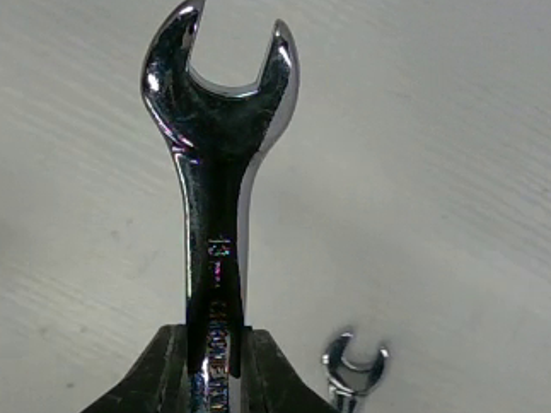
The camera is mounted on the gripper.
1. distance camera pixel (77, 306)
about 261 mm
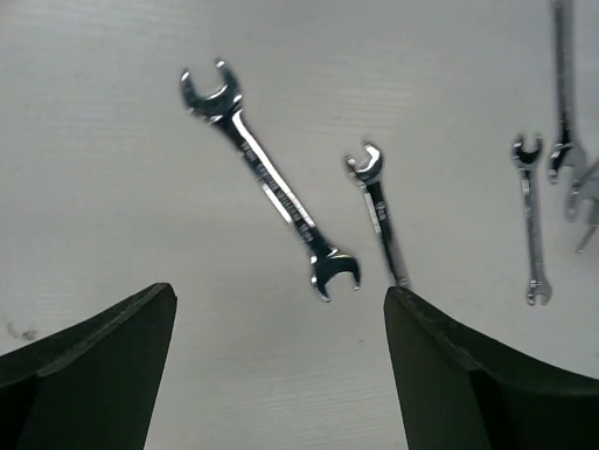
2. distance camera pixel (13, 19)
about 226 mm
